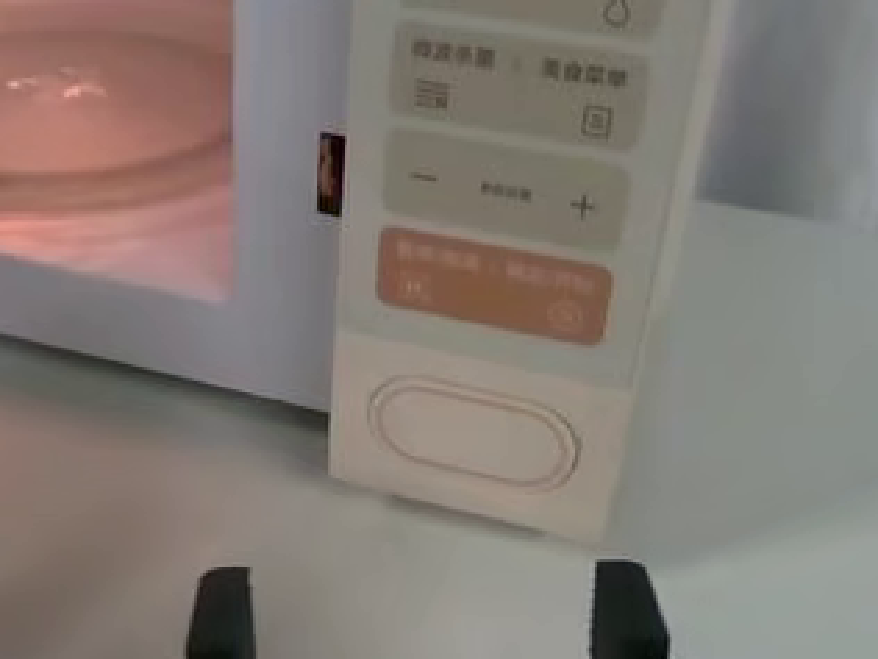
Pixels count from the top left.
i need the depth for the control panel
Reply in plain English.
The distance between the lens and the control panel is 0.242 meters.
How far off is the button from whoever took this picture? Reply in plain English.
The z-distance from the camera to the button is 0.301 meters.
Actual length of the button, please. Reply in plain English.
A ruler laid along the button would read about 0.058 meters.
